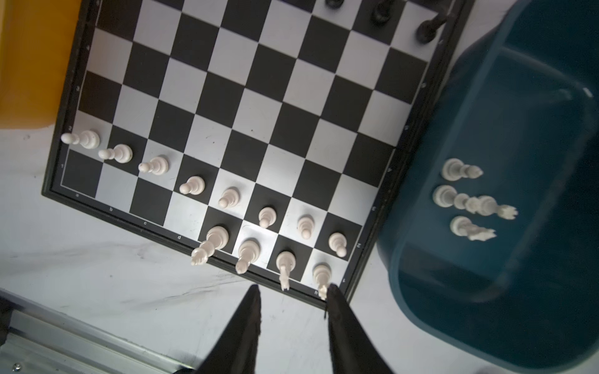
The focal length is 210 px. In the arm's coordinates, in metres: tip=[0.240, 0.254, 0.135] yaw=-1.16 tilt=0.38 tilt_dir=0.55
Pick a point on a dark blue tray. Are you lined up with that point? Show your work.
Dark blue tray: pixel (518, 308)
Where the gripper would land: (295, 224)
Offset right in the image ≈ 0.207 m
Offset up in the image ≈ -0.071 m
Image right, in the arm's axes = (cos(yaw), sin(yaw)) = (cos(-1.16), sin(-1.16)) = (0.399, -0.917)
Image up, in the arm's axes = (-sin(yaw), cos(yaw)) = (0.917, 0.399)
Move = offset right × image right + offset up × image up = 0.207 × (0.399, -0.917) + (-0.071) × (0.917, 0.399) = (0.017, -0.218) m
Goal = tip + move = (0.240, 0.254) + (0.017, -0.218) = (0.257, 0.036) m
Length of the move = √(0.017² + (-0.218)²) = 0.219 m
Lined up (within 0.02 m)? 0.219 ≥ 0.02, so no
